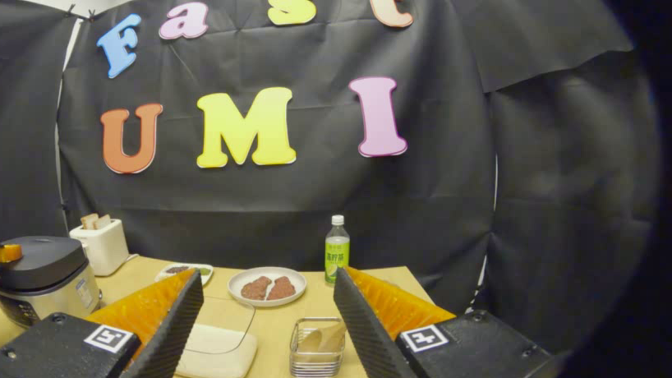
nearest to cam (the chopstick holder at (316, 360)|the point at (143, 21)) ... the chopstick holder at (316, 360)
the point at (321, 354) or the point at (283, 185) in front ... the point at (321, 354)
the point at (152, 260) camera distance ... 27 in
